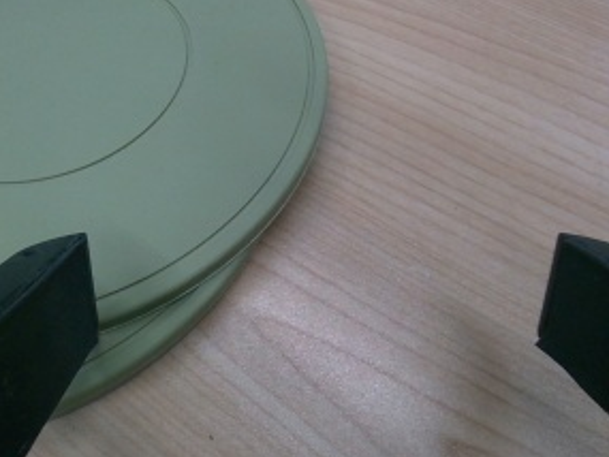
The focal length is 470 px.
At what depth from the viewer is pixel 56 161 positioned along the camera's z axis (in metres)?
0.114

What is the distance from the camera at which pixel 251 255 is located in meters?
0.120

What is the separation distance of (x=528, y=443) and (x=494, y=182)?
6.7 cm

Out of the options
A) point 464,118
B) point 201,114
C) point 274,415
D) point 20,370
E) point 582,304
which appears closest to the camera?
point 20,370

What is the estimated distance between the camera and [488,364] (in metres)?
0.112

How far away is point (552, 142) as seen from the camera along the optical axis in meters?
0.142

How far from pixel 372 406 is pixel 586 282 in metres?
0.051

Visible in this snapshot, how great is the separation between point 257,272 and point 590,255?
2.80 inches

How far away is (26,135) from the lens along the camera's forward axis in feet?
0.384

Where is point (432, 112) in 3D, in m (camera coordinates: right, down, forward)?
(0.039, -0.036, 0.145)

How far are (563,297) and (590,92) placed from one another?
0.099m

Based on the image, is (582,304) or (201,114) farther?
(201,114)

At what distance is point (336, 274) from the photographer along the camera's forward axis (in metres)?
0.119

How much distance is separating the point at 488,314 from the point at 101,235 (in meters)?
0.095

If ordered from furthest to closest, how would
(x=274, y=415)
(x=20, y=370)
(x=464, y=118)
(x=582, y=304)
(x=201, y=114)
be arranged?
(x=464, y=118) > (x=201, y=114) > (x=274, y=415) > (x=582, y=304) > (x=20, y=370)

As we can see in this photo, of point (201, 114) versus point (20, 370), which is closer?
point (20, 370)

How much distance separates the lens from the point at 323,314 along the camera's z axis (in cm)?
11.4

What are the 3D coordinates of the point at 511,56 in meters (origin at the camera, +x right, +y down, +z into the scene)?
(0.069, -0.058, 0.158)

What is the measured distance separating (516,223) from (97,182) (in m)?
0.111

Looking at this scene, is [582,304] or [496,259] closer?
[582,304]

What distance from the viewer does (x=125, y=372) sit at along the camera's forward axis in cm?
10.1

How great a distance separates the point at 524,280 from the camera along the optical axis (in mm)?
122

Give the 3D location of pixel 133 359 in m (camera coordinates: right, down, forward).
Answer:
(-0.038, 0.029, 0.101)
